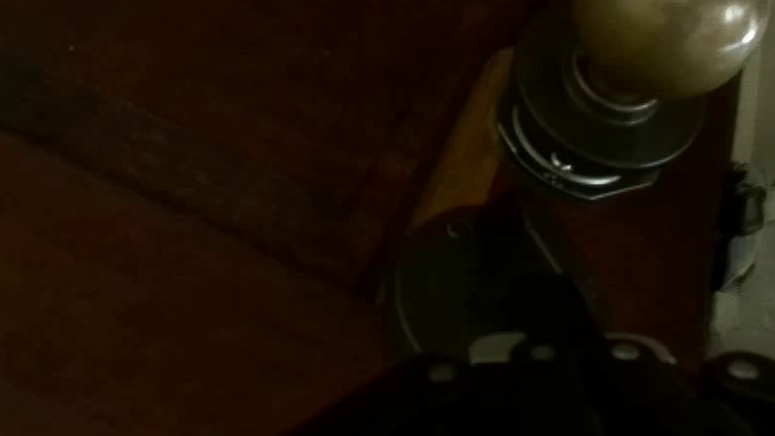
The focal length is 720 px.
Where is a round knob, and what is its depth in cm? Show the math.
Pixel: (671, 0)
Opposite edges: (573, 6), (767, 1)
Span in the image = sqrt((767 - 573)**2 + (6 - 1)**2) = 194 px
Actual span ~ 5.0 cm
Distance from the camera = focal length * actual span / span in the image = 720 * 5.0 / 194 = 18.6 cm
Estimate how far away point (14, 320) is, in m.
0.167
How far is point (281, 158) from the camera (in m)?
0.232
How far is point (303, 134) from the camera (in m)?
0.241
